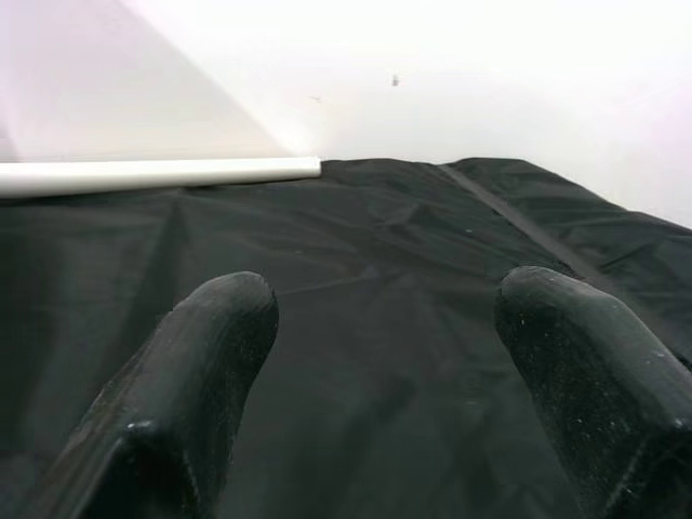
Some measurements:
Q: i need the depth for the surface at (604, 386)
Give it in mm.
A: Around 64 mm.
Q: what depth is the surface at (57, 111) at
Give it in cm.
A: Close to 46.4 cm.
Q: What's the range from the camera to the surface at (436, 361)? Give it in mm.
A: Roughly 238 mm from the viewpoint.
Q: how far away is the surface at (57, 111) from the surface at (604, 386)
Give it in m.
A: About 0.561 m.
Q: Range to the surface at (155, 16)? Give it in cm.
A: I'd estimate 43.8 cm.
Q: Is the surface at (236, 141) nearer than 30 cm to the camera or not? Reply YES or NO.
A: NO.
